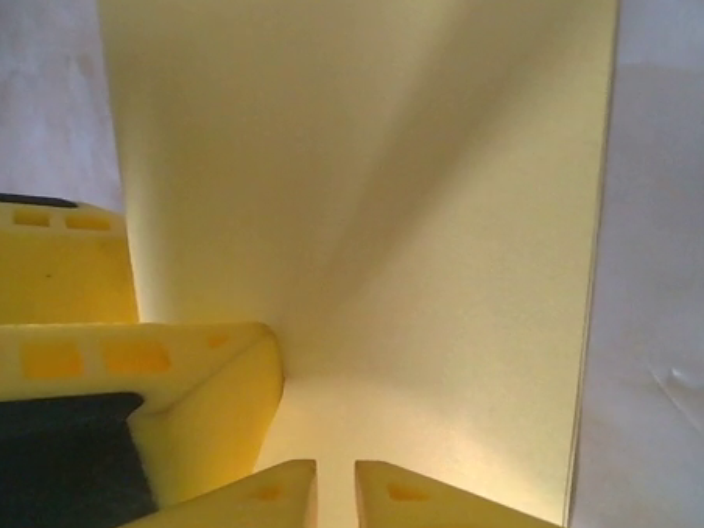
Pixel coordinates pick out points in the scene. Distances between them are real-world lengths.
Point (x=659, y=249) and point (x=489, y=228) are 2 cm apart.
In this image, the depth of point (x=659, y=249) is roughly 8 cm.
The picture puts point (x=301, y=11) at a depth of 10 cm.
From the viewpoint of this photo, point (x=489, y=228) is 9 cm away.
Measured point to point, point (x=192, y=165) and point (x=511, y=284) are 8 cm apart.
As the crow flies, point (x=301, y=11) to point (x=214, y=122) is 3 cm.
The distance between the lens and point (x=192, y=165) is 13 cm.
